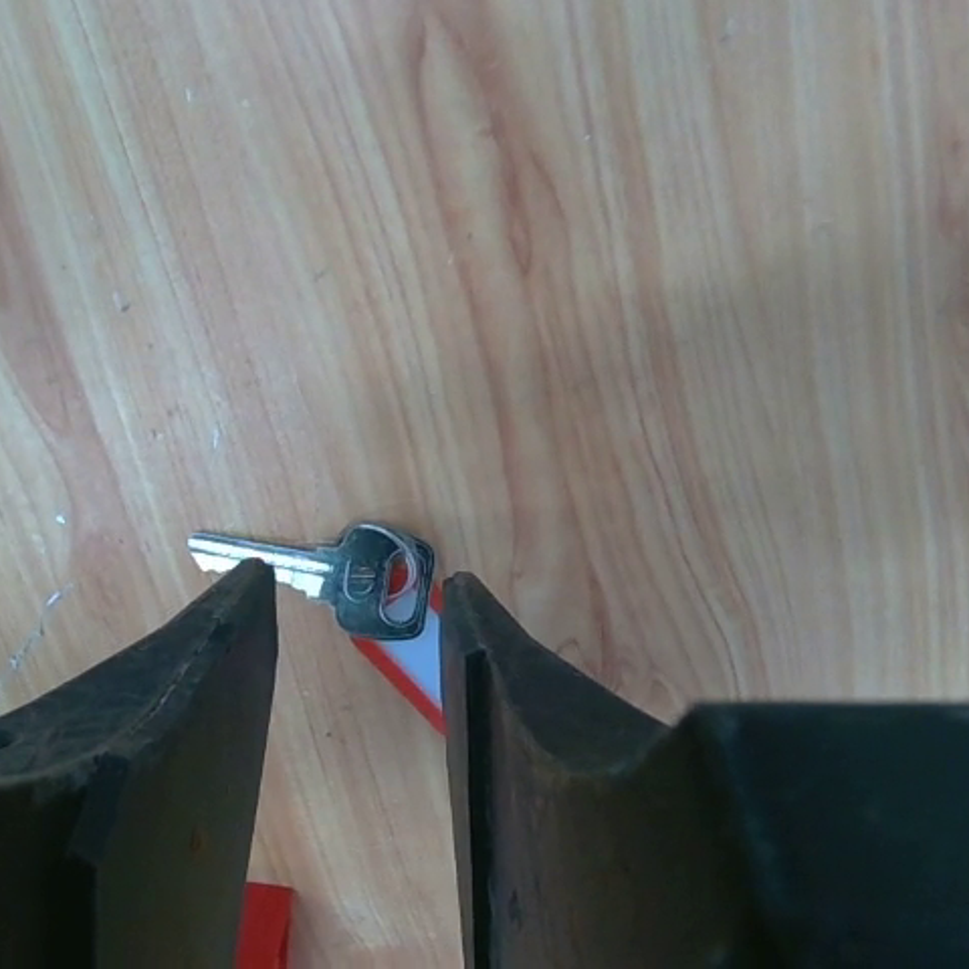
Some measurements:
* **range to the small silver key at 342,574 from gripper tips:** 3 cm
